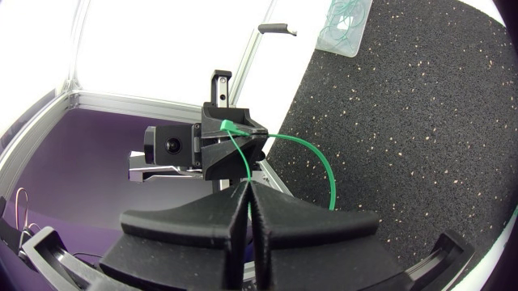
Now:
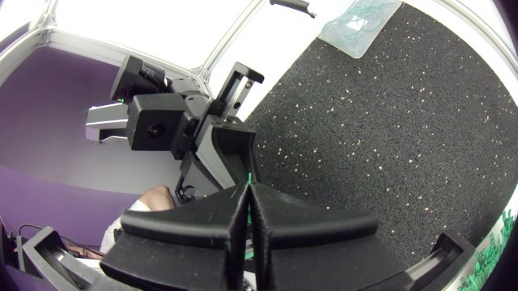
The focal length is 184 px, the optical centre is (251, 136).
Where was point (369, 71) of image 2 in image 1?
[367, 64]
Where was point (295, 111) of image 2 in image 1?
[313, 123]
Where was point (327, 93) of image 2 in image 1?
[336, 98]
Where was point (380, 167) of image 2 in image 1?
[400, 153]
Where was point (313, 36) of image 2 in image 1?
[312, 49]
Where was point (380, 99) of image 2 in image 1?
[383, 87]
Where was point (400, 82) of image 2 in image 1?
[397, 65]
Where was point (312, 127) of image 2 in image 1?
[331, 133]
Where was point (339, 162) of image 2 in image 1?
[361, 160]
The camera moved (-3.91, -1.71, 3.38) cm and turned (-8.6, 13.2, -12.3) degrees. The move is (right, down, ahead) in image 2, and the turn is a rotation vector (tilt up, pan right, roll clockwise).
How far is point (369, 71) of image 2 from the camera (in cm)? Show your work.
Match in image 1: (367, 64)
Lens distortion: too large to triangulate
Estimated depth ≈ 29.4 cm
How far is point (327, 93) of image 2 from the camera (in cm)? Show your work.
Match in image 1: (336, 98)
Lens distortion: too large to triangulate
Estimated depth ≈ 35.5 cm
